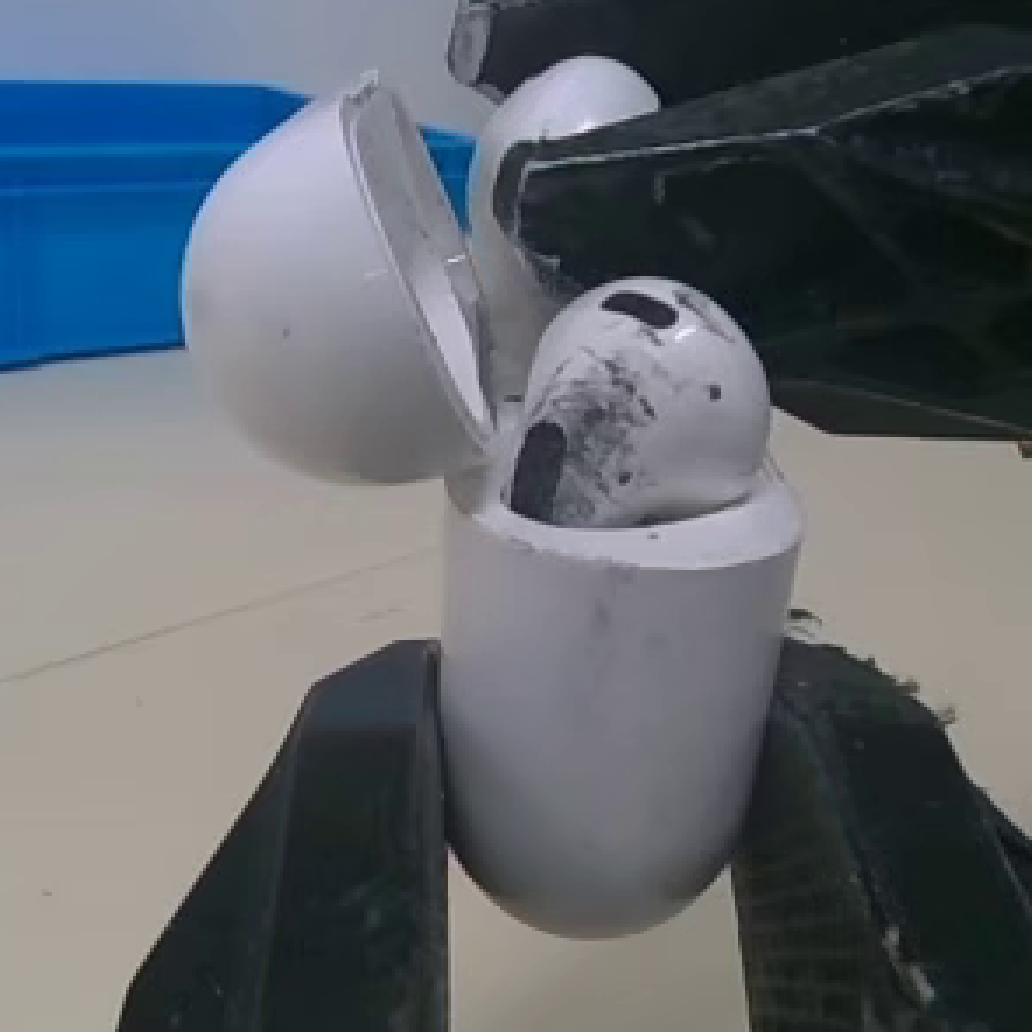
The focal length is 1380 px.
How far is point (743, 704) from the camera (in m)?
0.076
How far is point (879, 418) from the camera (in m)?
0.093
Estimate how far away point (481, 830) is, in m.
0.082
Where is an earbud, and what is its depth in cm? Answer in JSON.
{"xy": [648, 386], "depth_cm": 7.2}
